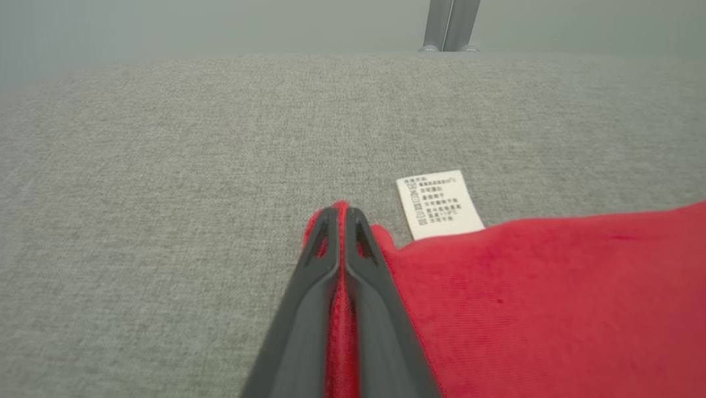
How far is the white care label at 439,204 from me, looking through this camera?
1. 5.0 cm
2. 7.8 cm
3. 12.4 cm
3
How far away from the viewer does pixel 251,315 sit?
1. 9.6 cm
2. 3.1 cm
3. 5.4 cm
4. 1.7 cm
1
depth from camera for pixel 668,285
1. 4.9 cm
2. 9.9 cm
2
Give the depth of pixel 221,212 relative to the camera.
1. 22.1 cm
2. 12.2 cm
2
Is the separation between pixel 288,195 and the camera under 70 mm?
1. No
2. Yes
1
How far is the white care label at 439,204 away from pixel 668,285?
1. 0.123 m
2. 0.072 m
2
